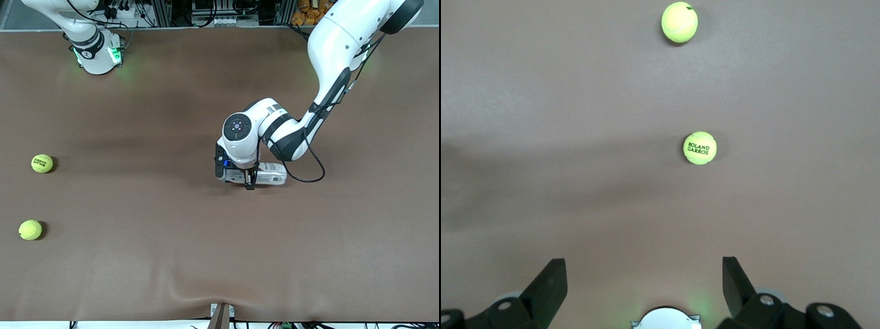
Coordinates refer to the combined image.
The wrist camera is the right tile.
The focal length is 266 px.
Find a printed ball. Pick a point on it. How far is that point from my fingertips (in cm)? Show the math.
Where the fingertips would meet: at (644, 262), depth ≈ 16.4 cm
Printed ball: at (699, 148), depth ≈ 52.8 cm
Ahead = object depth - fingertip depth = 52.8 - 16.4 = 36.4 cm
Right of the fingertips ≈ 8.4 cm
Down from the fingertips ≈ -9.4 cm
Total distance = √(ahead² + right² + down²) = √(36.4² + 8.4² + (-9.4)²) = 38.5 cm
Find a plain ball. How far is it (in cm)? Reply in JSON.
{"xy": [680, 22], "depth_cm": 47.7}
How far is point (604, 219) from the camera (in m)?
0.63
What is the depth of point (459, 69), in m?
0.55
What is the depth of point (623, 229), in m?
0.64
